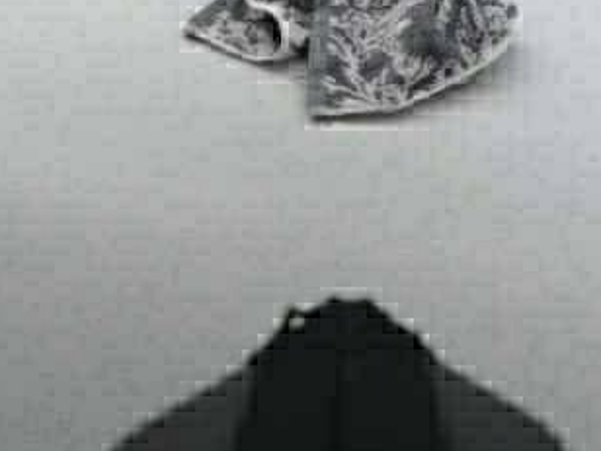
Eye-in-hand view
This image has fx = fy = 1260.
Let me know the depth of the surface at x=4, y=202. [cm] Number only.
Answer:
79.4
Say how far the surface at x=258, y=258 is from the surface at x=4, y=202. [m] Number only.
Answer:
0.173
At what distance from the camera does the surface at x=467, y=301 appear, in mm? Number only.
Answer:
692
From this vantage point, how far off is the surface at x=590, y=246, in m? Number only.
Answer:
0.710
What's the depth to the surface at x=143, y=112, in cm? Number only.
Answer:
83.8
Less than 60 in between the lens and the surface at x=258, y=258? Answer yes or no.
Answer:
Yes
